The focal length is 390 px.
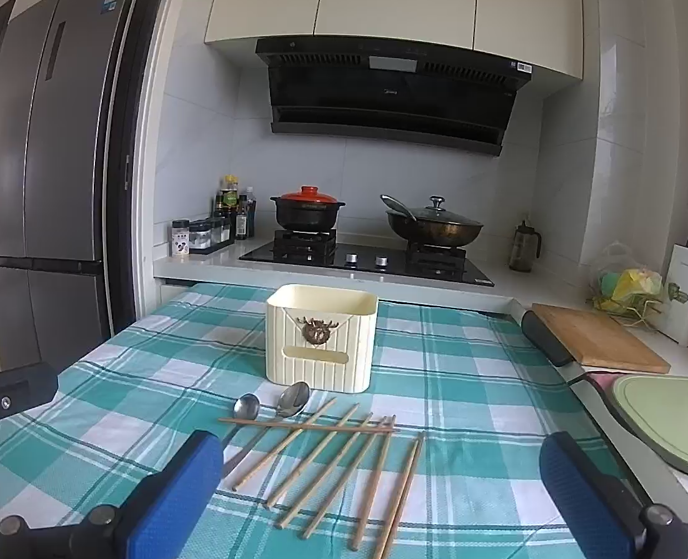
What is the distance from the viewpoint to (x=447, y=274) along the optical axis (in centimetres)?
114.3

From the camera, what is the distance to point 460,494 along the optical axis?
0.356 meters

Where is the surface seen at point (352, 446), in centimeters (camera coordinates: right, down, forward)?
(0.7, 20.3, 43.8)

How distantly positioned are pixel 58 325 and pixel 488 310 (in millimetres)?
1430

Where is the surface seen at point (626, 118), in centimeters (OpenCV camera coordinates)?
(84.7, -53.2, 87.5)

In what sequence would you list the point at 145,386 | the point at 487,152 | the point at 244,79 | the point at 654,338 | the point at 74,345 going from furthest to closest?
the point at 244,79, the point at 487,152, the point at 74,345, the point at 654,338, the point at 145,386

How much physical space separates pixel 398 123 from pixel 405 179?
23.9cm

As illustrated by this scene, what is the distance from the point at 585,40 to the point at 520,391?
118.1 cm

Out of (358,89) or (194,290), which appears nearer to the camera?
(194,290)

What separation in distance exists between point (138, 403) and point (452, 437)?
442 mm

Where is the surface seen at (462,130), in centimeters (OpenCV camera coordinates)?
(43.2, -57.2, 132.4)

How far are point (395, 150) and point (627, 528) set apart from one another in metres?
1.538

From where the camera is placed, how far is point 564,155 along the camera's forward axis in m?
1.142

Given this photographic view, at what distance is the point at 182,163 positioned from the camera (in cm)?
116.1

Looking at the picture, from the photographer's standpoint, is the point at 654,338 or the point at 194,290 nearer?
the point at 654,338

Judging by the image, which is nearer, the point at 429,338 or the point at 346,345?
the point at 346,345

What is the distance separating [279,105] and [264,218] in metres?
0.480

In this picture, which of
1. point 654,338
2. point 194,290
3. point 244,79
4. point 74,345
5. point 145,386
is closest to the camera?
point 145,386

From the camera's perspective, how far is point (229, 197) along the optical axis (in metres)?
1.428

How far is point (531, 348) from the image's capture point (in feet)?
2.555

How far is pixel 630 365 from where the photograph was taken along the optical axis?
52.2 cm

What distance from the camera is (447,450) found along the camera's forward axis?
17.09 inches

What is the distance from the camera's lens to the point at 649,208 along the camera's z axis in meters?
0.860
